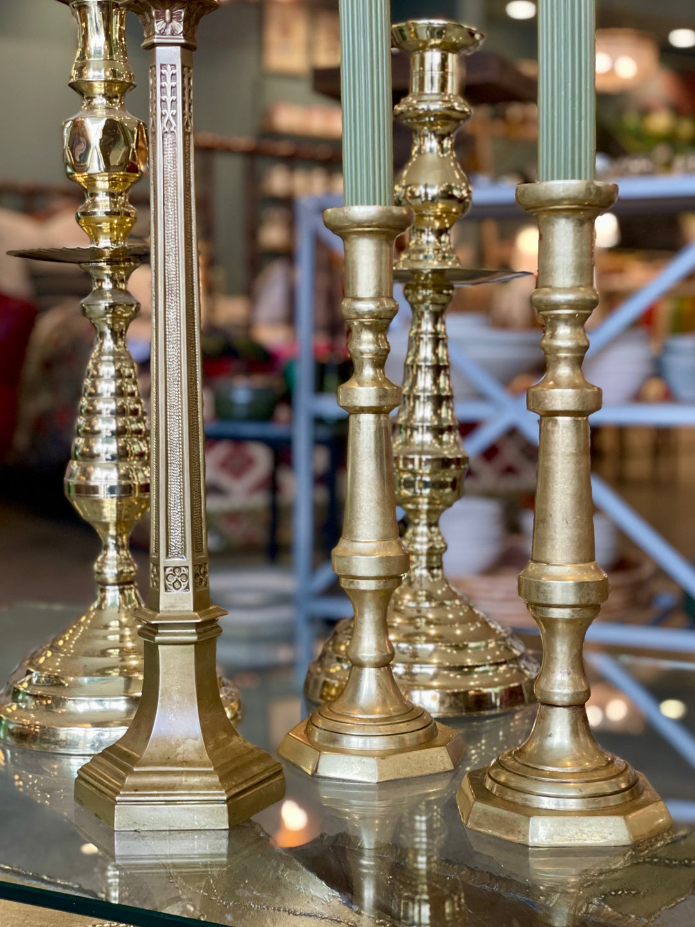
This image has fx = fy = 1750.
Could you tell me how long the gold candlestick base @ (x=370, y=539) is in the real world? No need to be exact.
approx. 9 in

How big is the brass candlestick @ (x=427, y=420) along its longest side? No need to be exact.
approx. 14 in

Checking: how far is the brass candlestick @ (x=427, y=420) from my camera right now? No need to be exact.
approx. 35 in

Judging from the image, how far is the gold candlestick base @ (x=370, y=539) from the brass candlestick @ (x=427, y=420)? No need to be exact.
approx. 7 in

Depth to the gold candlestick base @ (x=370, y=539), please. No need to be exact.
approx. 29 in

